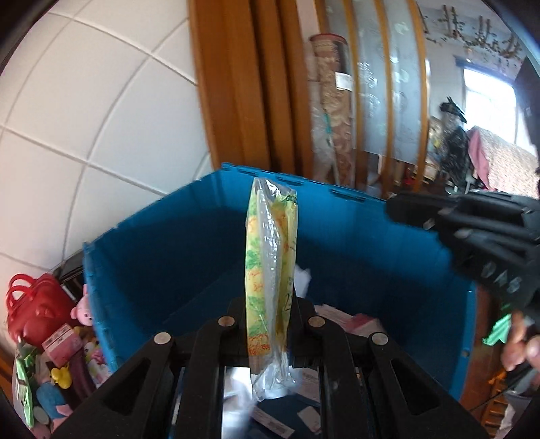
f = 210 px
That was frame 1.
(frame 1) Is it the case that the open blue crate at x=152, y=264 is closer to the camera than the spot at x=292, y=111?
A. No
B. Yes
B
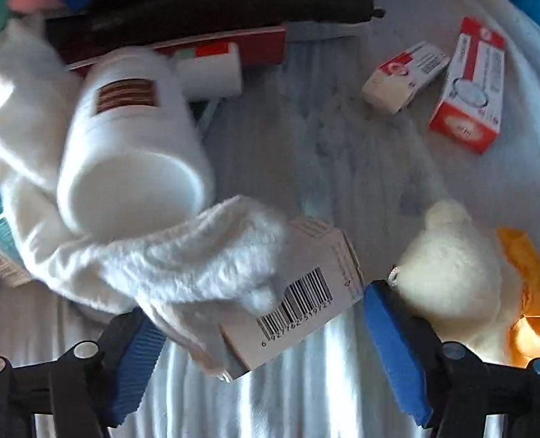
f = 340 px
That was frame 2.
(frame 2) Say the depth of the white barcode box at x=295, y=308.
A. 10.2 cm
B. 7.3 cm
A
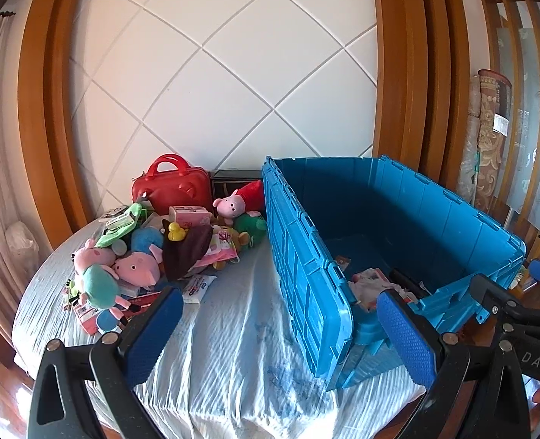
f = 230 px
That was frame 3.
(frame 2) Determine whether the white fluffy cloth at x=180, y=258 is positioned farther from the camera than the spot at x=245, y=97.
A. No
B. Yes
A
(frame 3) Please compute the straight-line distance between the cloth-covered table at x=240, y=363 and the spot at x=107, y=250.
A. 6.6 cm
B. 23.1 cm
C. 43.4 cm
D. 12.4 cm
C
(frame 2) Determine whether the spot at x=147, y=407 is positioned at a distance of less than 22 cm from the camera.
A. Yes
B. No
A
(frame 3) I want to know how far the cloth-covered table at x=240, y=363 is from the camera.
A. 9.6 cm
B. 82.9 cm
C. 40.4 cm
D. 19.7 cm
C
